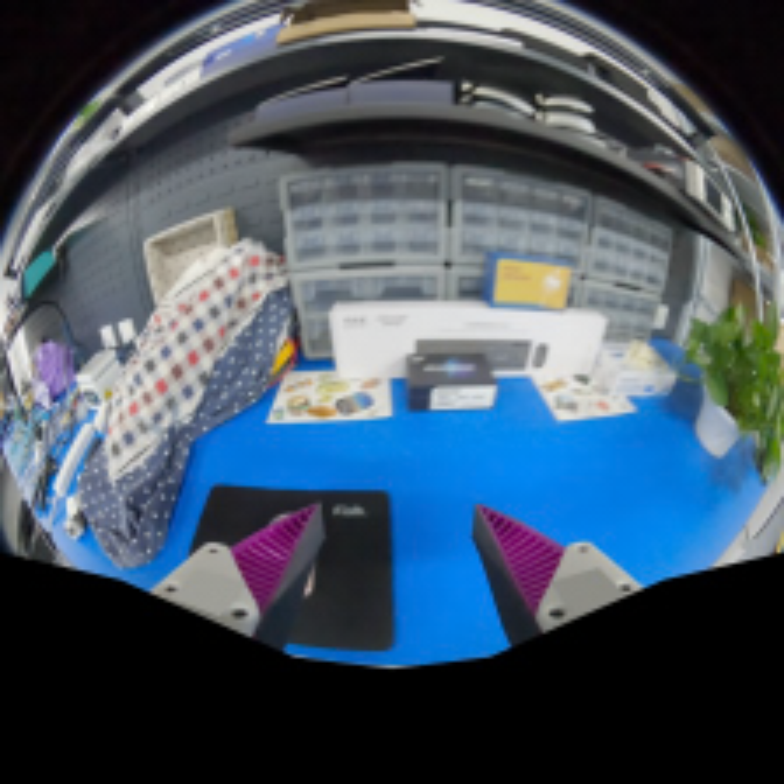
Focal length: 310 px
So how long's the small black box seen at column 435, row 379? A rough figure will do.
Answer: I'd put the small black box seen at column 435, row 379 at 14 centimetres.
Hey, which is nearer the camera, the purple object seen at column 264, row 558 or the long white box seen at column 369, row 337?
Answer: The nearer one is the purple object.
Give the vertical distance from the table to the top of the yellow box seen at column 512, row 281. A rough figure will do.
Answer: It reaches 22 centimetres.
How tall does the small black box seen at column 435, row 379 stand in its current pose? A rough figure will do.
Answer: It stands 6 centimetres high.
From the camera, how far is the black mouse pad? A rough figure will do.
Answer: 25 centimetres from the camera.
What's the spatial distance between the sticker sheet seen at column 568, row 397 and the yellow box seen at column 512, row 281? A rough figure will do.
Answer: About 24 centimetres, straight-line.
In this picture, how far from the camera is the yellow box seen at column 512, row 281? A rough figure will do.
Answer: About 46 centimetres from the camera.
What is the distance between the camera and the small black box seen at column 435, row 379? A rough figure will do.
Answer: About 49 centimetres.
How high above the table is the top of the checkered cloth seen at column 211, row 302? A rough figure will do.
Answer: Its top is 26 centimetres up.
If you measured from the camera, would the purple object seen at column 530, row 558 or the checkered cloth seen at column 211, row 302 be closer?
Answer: The closer one is the purple object.
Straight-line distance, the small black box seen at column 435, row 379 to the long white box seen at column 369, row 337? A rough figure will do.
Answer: It comes to 14 centimetres.
